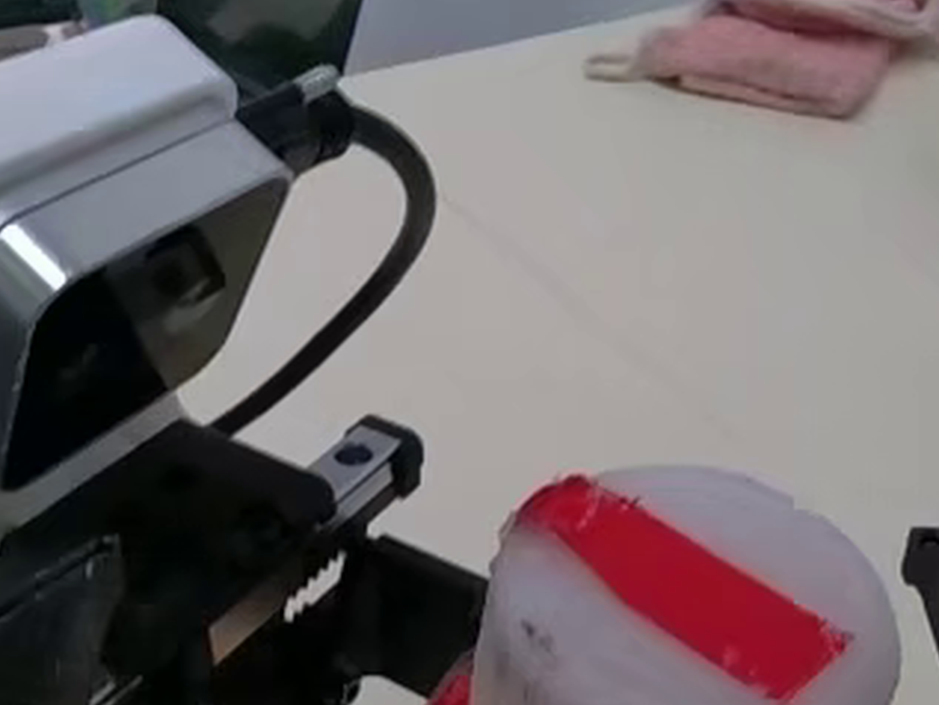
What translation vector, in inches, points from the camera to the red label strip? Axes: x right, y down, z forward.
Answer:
1.1, 0.5, 4.1
